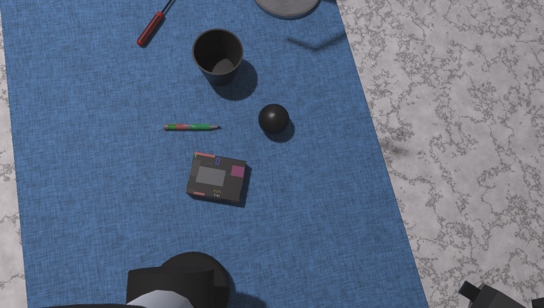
<question>The screwdriver seen at 151,27 or point 512,288, farther from camera?</question>
<answer>point 512,288</answer>
<question>How far back from the lens is the cup seen at 218,55? Use centimetres. Digits only.</question>
<answer>67.7</answer>
<question>Which is closer to the camera if you compare point 98,299 and point 491,158?</question>
<answer>point 98,299</answer>
